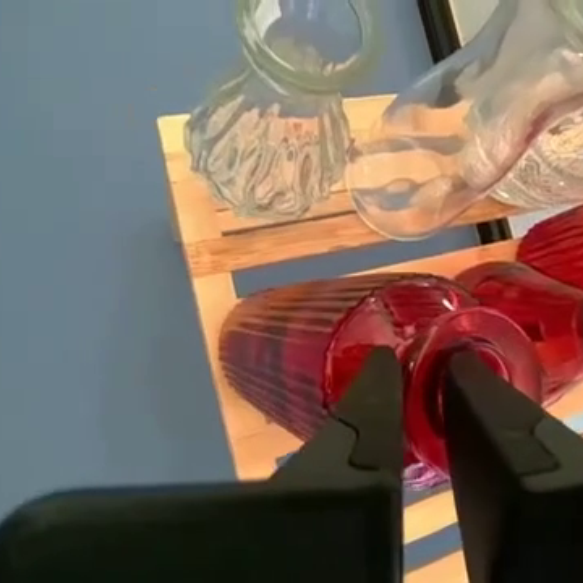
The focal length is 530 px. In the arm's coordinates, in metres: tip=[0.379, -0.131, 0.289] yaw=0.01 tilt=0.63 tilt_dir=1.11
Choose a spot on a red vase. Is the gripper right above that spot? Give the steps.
Red vase: pixel (316, 365)
Spot straight below the gripper: (250, 389)
Offset right in the picture ≈ -0.016 m, after correcting for the viewing angle (in raw pixels, the point is right of the landing spot)
Offset up in the picture ≈ 0.004 m
Picture right, in the arm's axes = (cos(yaw), sin(yaw)) = (cos(0.01), sin(0.01)) = (1.000, 0.010)
Picture up, in the arm's axes = (-sin(yaw), cos(yaw)) = (-0.010, 1.000)
Move = offset right × picture right + offset up × picture up = -0.016 × (1.000, 0.010) + 0.004 × (-0.010, 1.000) = (-0.016, 0.004) m
New position = tip + move = (0.379, -0.131) + (-0.016, 0.004) = (0.363, -0.127) m
Distance to move = √((-0.016)² + 0.004²) = 0.016 m
Lined up (within 0.02 m)? 0.016 < 0.02, so yes
